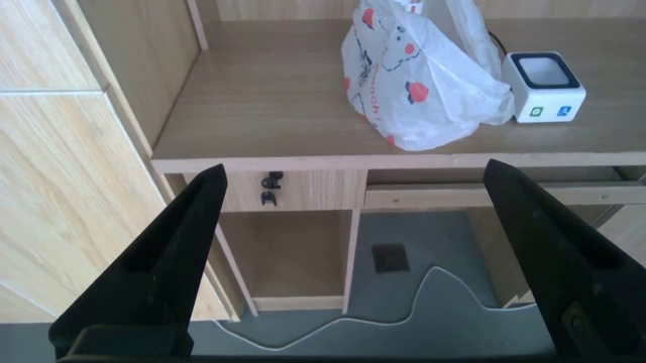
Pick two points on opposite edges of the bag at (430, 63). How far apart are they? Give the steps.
Real size ≈ 23.0 cm
Edge pixels: (347, 91), (491, 43)
Size in the image = √((491 − 347)² + (91 − 43)²) = 152 px
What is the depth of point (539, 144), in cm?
49.4
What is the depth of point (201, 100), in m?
0.538
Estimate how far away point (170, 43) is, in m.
0.522
